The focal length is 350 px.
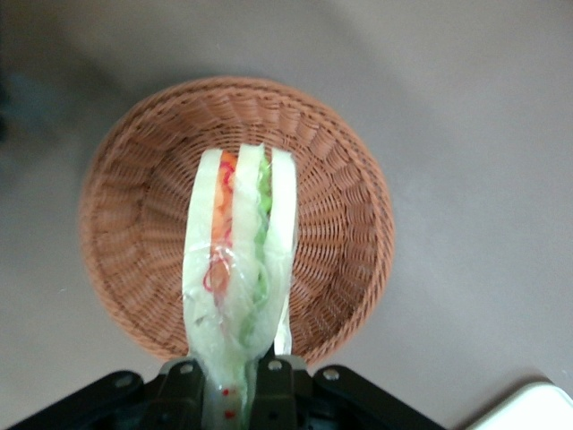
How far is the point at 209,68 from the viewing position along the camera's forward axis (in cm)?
34.0

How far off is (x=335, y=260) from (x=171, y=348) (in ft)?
0.631

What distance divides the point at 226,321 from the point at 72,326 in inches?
14.74

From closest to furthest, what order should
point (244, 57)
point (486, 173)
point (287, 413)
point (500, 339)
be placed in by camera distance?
1. point (287, 413)
2. point (244, 57)
3. point (486, 173)
4. point (500, 339)

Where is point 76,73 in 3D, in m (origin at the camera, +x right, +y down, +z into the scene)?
(-0.210, -0.145, 0.341)

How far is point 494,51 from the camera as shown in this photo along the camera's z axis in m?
0.336

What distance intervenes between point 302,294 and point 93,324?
0.247 m

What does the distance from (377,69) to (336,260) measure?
7.72 inches

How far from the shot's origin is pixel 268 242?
13.8 centimetres

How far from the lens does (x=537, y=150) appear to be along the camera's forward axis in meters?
0.357

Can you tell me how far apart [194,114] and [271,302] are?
238mm

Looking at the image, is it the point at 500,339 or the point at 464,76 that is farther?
the point at 500,339

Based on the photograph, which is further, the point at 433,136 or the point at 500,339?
the point at 500,339

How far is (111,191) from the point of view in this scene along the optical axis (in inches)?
12.90

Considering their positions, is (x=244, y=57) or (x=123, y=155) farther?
(x=244, y=57)

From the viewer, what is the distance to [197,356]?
11.9cm

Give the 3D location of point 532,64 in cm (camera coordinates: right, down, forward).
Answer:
(23.8, -15.2, 33.9)

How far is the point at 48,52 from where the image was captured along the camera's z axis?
337 millimetres

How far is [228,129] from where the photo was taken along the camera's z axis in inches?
13.24

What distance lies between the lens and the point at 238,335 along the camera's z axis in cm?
12.0

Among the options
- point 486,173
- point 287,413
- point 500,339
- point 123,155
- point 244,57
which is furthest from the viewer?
point 500,339

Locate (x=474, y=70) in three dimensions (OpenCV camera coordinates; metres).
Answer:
(0.183, -0.147, 0.340)

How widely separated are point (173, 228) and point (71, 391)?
25.6cm
